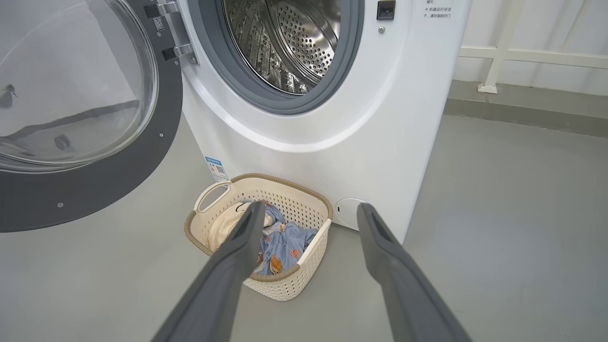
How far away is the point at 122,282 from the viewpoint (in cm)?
52.5

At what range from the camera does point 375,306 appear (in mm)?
428

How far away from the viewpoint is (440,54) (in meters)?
0.267

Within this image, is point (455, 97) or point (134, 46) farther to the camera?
point (455, 97)

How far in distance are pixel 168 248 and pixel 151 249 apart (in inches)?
1.88

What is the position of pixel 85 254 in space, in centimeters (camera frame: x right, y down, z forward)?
(-57.6, 22.5, 59.9)

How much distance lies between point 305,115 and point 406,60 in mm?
199

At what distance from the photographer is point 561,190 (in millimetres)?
588

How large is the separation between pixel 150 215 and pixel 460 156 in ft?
3.190

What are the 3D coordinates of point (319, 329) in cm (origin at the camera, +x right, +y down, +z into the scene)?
(3.0, 28.1, 40.9)

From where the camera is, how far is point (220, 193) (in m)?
0.547

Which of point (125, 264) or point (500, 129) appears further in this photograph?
point (500, 129)

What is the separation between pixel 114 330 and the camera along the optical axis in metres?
0.444

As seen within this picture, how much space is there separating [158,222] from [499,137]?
3.738 feet

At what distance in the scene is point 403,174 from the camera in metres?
0.384

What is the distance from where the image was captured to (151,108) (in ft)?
1.413

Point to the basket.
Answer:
(289, 285)

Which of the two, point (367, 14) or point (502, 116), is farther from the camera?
point (502, 116)

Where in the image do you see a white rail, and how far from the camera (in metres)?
(532, 57), 0.800 metres
